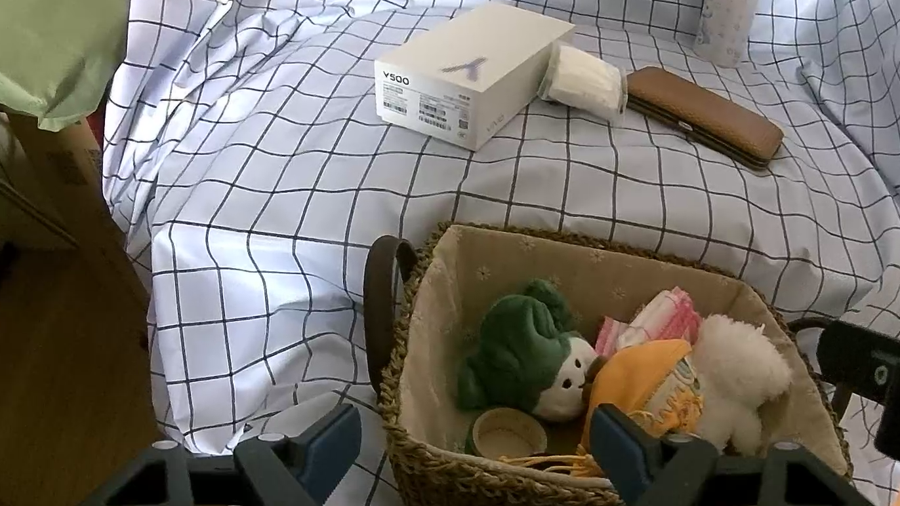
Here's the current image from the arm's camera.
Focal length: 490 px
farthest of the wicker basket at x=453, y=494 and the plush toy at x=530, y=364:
the plush toy
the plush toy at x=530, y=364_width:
2.8 inches
